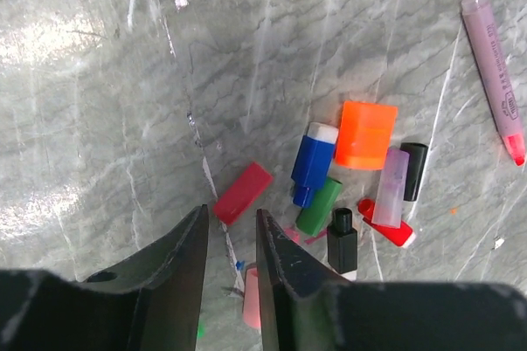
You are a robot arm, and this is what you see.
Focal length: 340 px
forward gripper travel left to the pink-ended pen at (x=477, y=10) = 8.9 centimetres
finger-to-peach cap at (x=366, y=122) gap = 7.4 centimetres
side offset from the fingertips to the pink-ended pen = 11.9 centimetres right
left or right from the fingertips to the red cap at (x=403, y=236) = right
